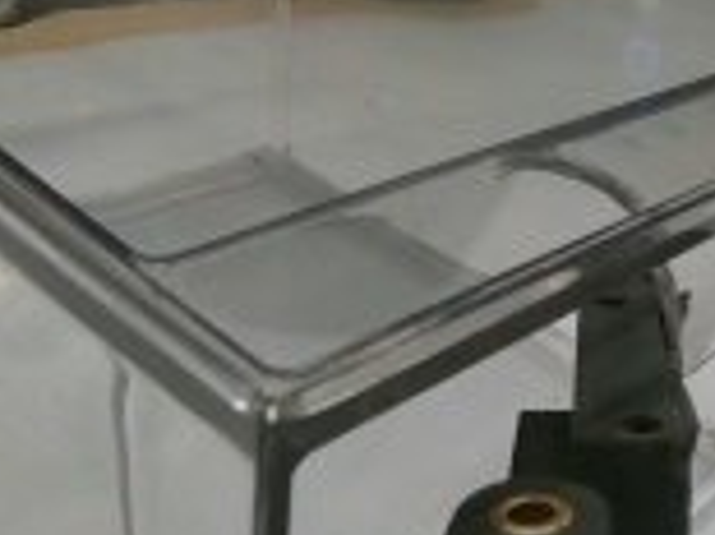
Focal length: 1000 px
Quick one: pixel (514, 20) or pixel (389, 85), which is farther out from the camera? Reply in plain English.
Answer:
My answer is pixel (389, 85).
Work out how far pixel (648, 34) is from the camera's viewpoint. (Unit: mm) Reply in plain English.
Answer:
I'd estimate 197 mm.
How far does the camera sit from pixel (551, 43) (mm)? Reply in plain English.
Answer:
The depth is 219 mm.
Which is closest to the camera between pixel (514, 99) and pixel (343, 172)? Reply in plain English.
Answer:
Pixel (514, 99) is closer to the camera.
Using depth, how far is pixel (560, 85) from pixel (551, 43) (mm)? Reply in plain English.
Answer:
Straight line: 9 mm.
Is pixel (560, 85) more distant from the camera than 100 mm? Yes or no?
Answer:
Yes.
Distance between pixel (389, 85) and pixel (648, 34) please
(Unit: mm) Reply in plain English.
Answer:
Roughly 85 mm in a straight line.
